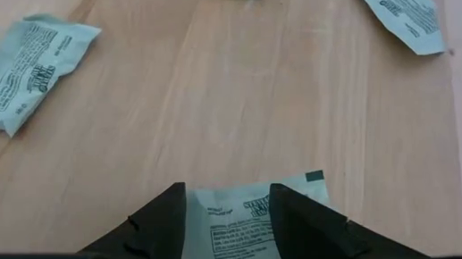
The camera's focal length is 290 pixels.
how far forward along the gripper's pointing direction is the pale green packet located at 40,50 relative to the finger tips
No need to be exact. Answer in a sentence.
=> That'd be 3 centimetres.
Which horizontal and vertical shift centers the end effector on the pale green packet located at 40,50? No need to be exact. Answer in a sentence.
=> 8 centimetres left and 5 centimetres up should do it.
